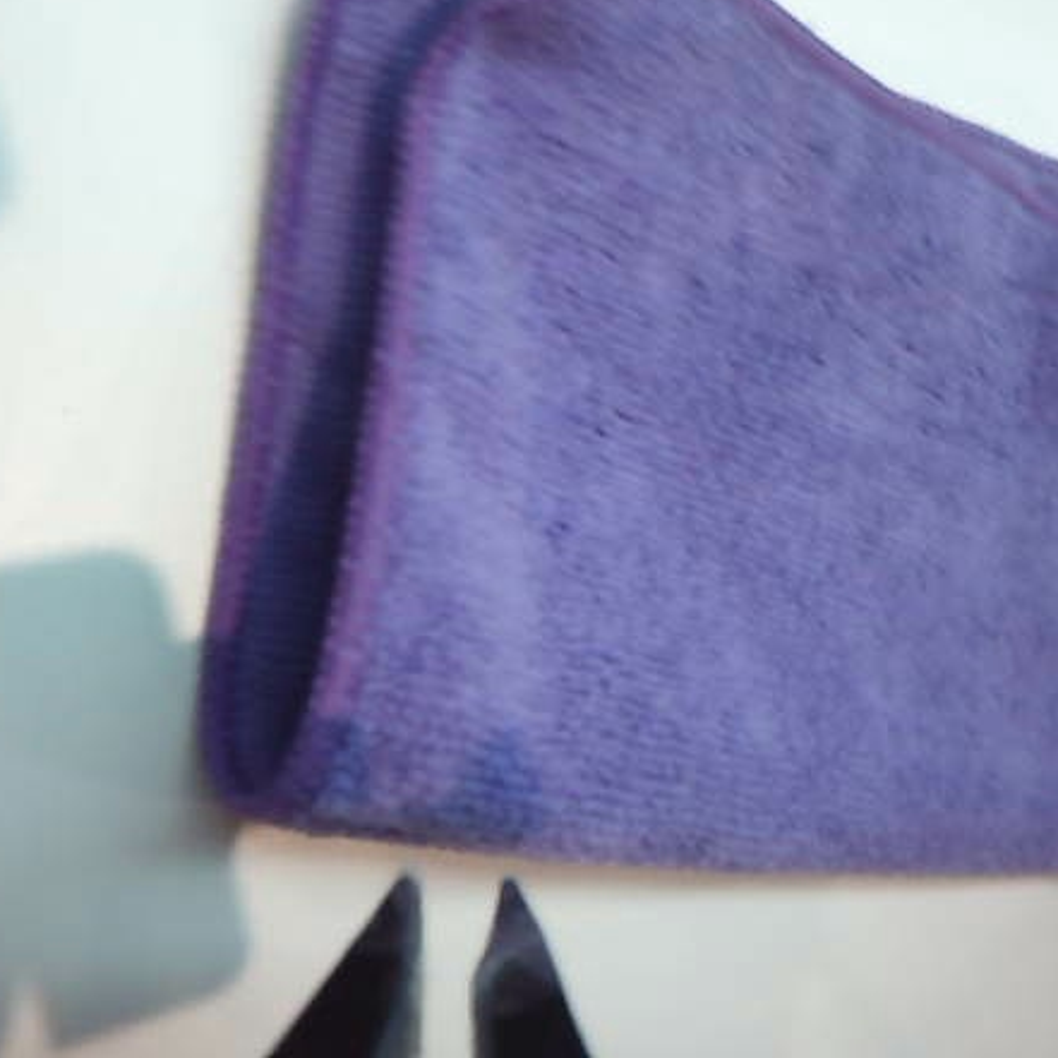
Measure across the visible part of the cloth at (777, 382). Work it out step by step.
Actual span ≈ 14.1 cm
Edges: (749, 869), (799, 24)
Apparent span = √((799 − 749)² + (869 − 24)²) = 846 px
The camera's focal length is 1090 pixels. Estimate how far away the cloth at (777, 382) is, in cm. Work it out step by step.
Distance from the camera = focal length × actual span / apparent span = 1090 × 14.1 / 846 = 18.2 cm
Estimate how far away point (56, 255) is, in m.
0.140
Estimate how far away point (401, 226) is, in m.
0.147
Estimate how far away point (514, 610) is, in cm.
15.6
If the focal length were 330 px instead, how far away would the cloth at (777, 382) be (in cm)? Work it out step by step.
Distance from the camera = focal length × actual span / apparent span = 330 × 14.1 / 846 = 5.5 cm
